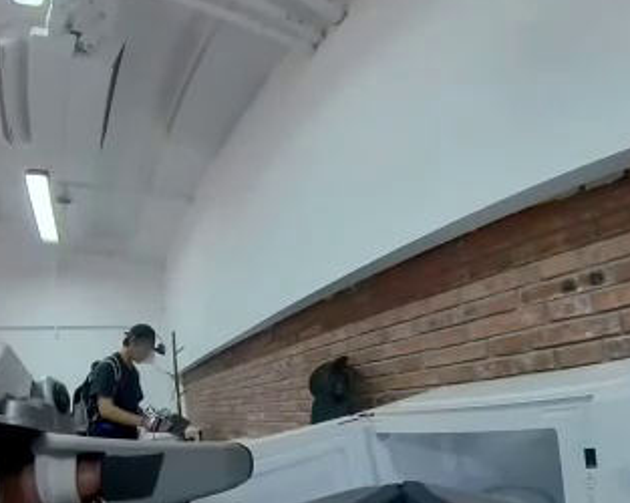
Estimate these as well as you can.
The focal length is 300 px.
Question: Depth estimate for the surface at [540, 157], please. I need it in m. Tell me briefly.
Answer: Close to 0.609m.

Question: How far is the surface at [433, 143] to the surface at [288, 188]? I need it in m. Tell me briefly.
Answer: Straight line: 0.872m.

Question: Of the surface at [407, 330] and the surface at [288, 188], which has the smaller depth? Tell me briefly.
Answer: Looks like the surface at [407, 330].

Question: Of the surface at [194, 353] and the surface at [262, 459], which has the smaller depth? Answer in a sentence.
Answer: The surface at [262, 459] sits closer.

